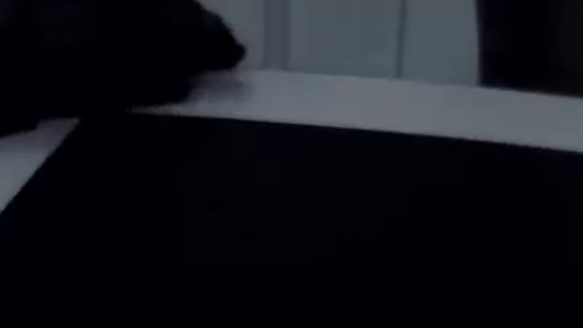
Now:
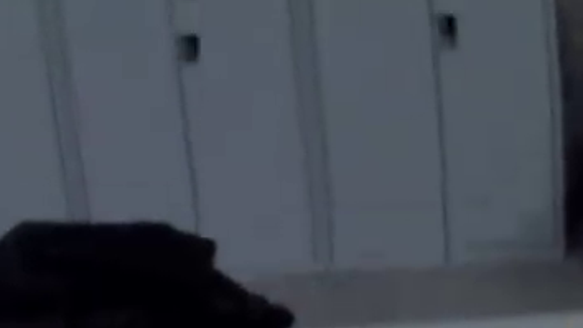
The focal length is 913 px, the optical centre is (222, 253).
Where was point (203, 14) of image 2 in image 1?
out of view
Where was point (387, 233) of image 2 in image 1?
[342, 46]
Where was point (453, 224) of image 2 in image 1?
[410, 46]
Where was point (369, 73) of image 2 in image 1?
out of view
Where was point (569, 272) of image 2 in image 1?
hidden
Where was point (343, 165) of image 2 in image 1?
out of view
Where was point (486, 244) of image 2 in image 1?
[441, 71]
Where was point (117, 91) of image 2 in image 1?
out of view
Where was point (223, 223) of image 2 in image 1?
hidden
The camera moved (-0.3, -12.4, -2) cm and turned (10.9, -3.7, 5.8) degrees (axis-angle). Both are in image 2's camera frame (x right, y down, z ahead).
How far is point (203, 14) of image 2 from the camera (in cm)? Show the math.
In image 1: out of view, so can't triangulate
Depth ≈ 335.3 cm
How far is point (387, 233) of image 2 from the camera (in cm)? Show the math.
In image 1: (342, 46)
Lens distortion: too large to triangulate
Depth ≈ 352.2 cm
